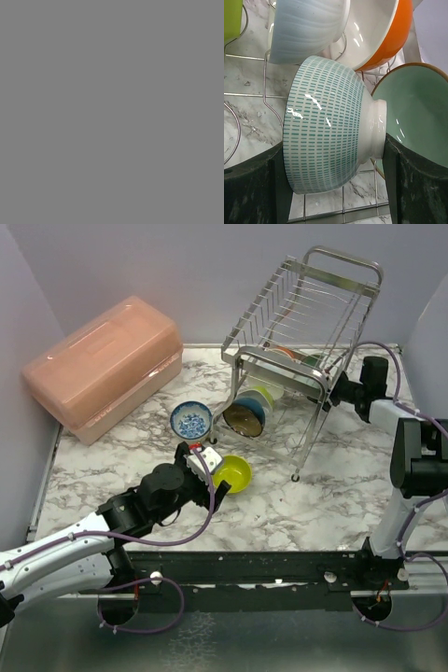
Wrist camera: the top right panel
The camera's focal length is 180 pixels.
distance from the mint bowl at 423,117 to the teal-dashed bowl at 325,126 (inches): 5
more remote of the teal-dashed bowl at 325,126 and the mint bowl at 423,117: mint bowl
